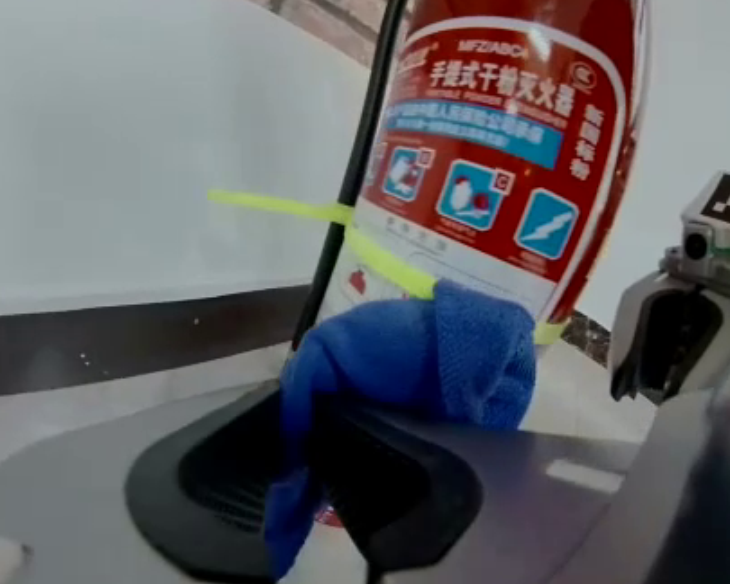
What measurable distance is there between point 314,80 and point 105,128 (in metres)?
0.21

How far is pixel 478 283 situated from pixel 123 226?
8.73 inches

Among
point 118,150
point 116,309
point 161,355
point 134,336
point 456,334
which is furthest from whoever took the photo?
point 161,355

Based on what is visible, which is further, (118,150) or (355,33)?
(355,33)

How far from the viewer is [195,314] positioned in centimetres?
21.5

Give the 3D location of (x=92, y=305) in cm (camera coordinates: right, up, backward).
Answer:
(-19.8, -1.8, -13.9)

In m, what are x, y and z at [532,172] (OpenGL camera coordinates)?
(0.060, 0.039, -0.086)

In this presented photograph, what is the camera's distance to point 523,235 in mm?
93

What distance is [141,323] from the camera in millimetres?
178

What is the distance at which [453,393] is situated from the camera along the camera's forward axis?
90 millimetres

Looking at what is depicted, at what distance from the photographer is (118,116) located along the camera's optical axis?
111mm

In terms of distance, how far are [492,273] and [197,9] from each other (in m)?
0.27

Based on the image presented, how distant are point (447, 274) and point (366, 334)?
0.125ft

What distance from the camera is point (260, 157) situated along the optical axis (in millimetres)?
215

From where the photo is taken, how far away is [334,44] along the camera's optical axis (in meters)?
0.23

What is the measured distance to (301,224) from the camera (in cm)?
27.9

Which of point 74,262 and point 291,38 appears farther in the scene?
point 291,38
